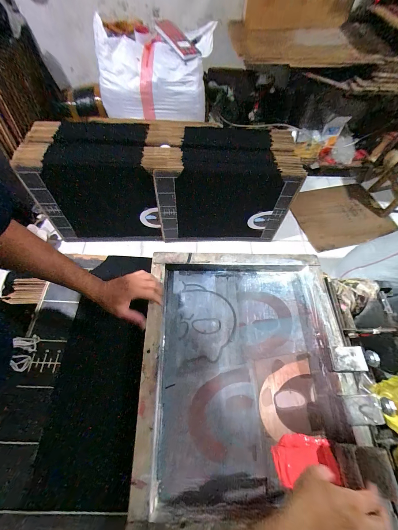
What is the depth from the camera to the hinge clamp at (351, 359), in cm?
51.0
